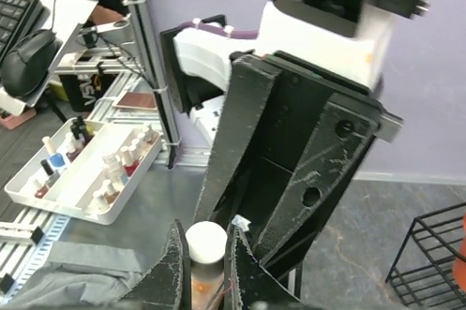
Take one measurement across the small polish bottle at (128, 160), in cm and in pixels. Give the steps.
Real span ≈ 5.7 cm
Endpoints: (124, 147), (133, 172)
Apparent span = sqrt((133 - 124)^2 + (172 - 147)^2) = 27 px
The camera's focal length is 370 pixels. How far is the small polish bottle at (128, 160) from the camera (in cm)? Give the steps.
Depth = focal length * real span / apparent span = 370 * 5.7 / 27 = 78.1 cm
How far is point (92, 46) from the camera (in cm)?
69.5
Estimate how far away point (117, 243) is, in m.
0.708
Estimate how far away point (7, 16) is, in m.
0.541
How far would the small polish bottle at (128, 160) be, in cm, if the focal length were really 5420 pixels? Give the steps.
Depth = focal length * real span / apparent span = 5420 * 5.7 / 27 = 1144.2 cm
